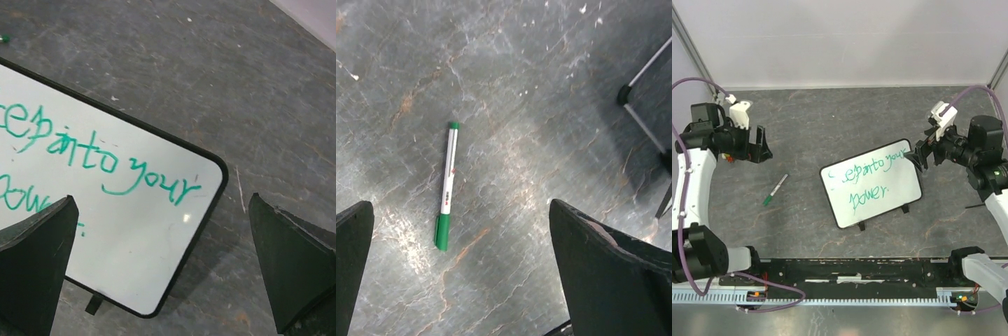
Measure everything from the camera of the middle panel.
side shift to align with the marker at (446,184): 16 millimetres to the left
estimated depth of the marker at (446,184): 328 millimetres
